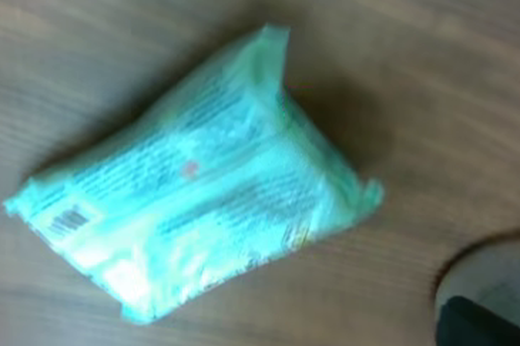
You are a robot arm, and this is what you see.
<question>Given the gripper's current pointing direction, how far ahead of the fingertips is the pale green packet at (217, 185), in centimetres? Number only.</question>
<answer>6.0</answer>
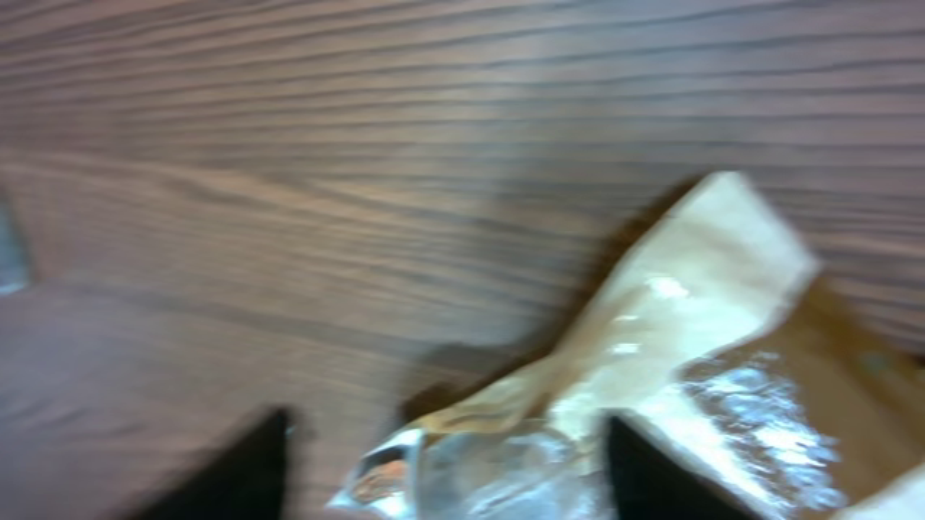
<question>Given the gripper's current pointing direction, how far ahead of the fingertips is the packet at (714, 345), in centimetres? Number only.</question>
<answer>7.2</answer>
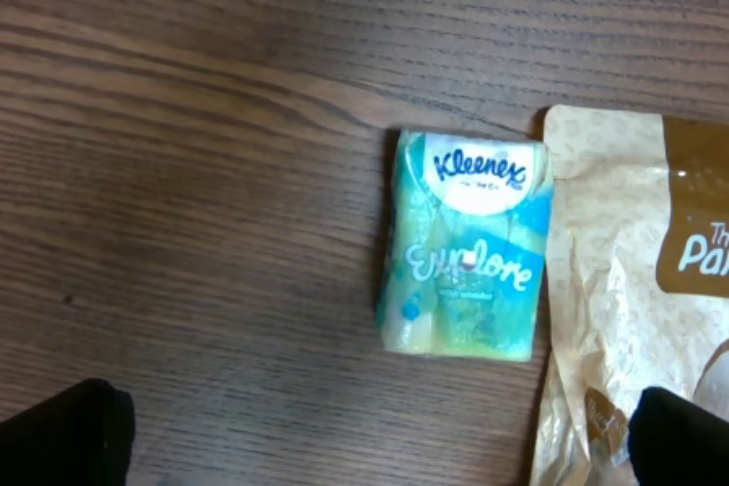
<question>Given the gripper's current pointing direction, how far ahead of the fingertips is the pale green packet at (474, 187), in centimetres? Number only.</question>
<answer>8.6</answer>
